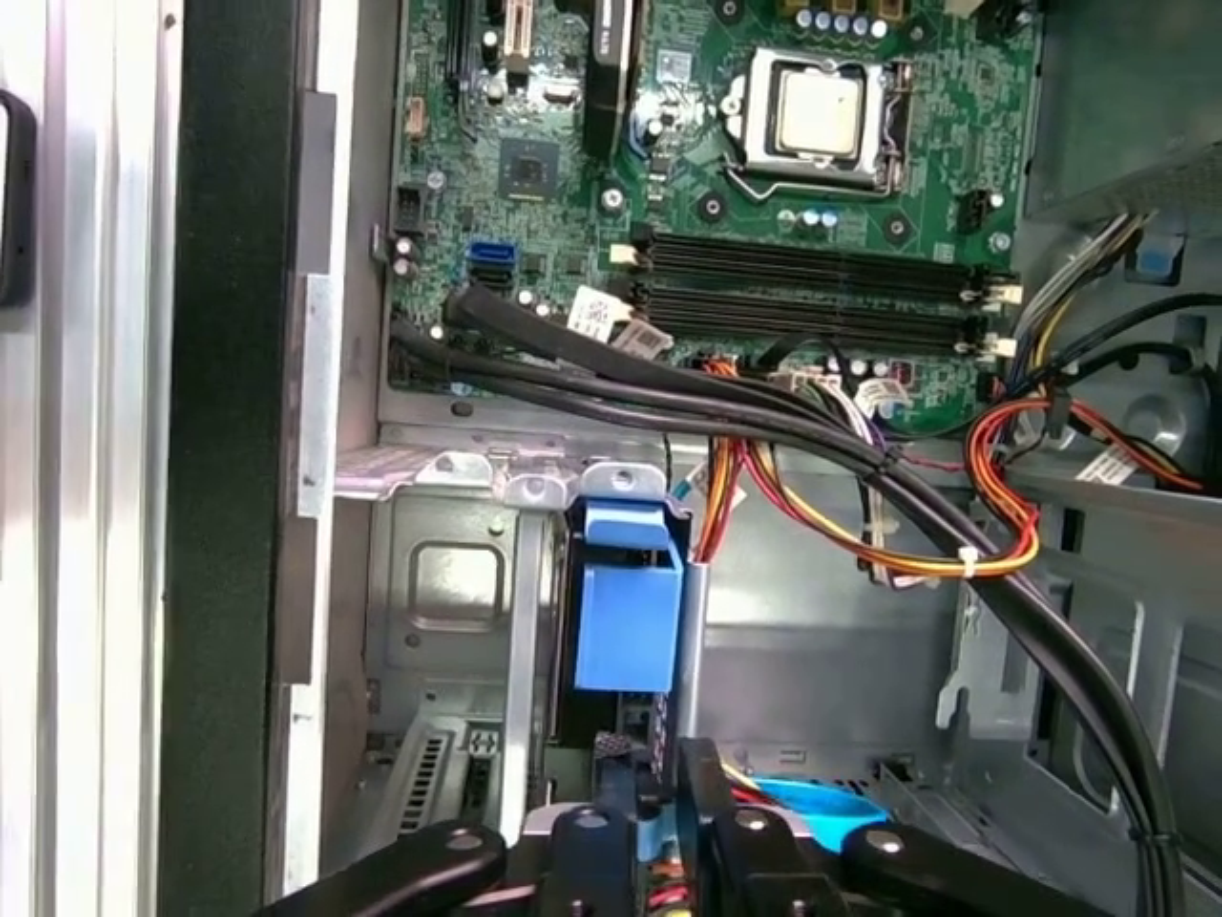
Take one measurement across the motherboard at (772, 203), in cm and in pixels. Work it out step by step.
Physical span ≈ 24.6 cm
Opposite edges: (392, 179), (1014, 219)
Span in pixels = √((1014 − 392)² + (219 − 179)²) = 623 px
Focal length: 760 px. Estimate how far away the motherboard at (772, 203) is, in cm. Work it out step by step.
Distance from the camera = focal length × physical span ÷ span in pixels = 760 × 24.6 ÷ 623 = 30.0 cm
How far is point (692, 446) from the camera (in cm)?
27.9
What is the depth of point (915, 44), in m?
0.29
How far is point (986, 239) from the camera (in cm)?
30.4
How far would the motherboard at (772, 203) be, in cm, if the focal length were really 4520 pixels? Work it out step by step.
Distance from the camera = focal length × physical span ÷ span in pixels = 4520 × 24.6 ÷ 623 = 178.5 cm
